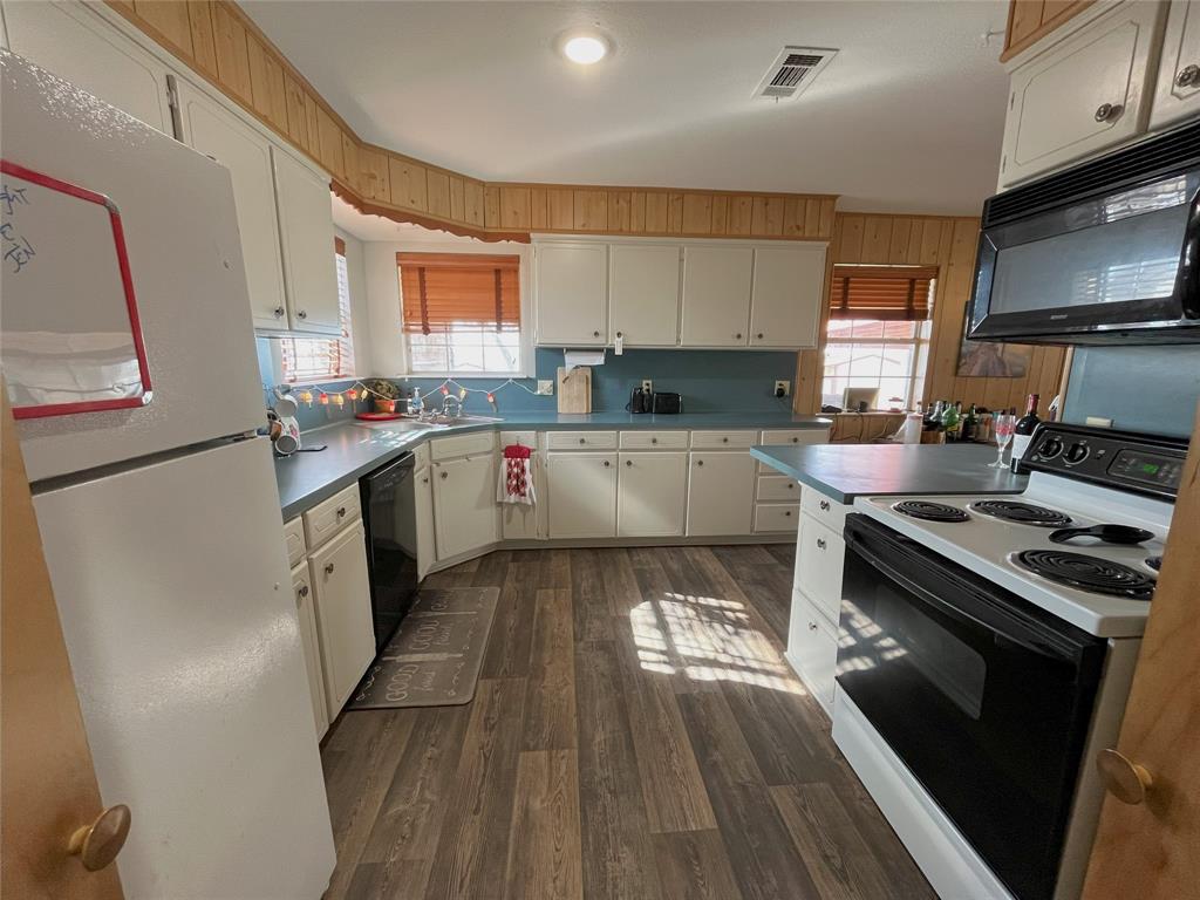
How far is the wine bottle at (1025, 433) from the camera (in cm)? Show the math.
Edges: (1037, 394), (1015, 472)
Real size ≈ 29.2 cm
Apparent size = √((1037 - 1015)² + (472 - 394)²) = 81 px
Focal length ≈ 490 px
Depth = focal length × real size / apparent size = 490 × 29.2 / 81 = 176.6 cm
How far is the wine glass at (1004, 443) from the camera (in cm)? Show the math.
Edges: (1006, 412), (997, 467)
Real size ≈ 21.3 cm
Apparent size = √((1006 - 997)² + (467 - 412)²) = 56 px
Depth = focal length × real size / apparent size = 490 × 21.3 / 56 = 186.4 cm
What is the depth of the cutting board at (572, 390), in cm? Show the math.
Edges: (574, 367), (574, 415)
Real size ≈ 36.1 cm
Apparent size = 415 - 367 = 48 px
Depth = focal length × real size / apparent size = 490 × 36.1 / 48 = 368.5 cm
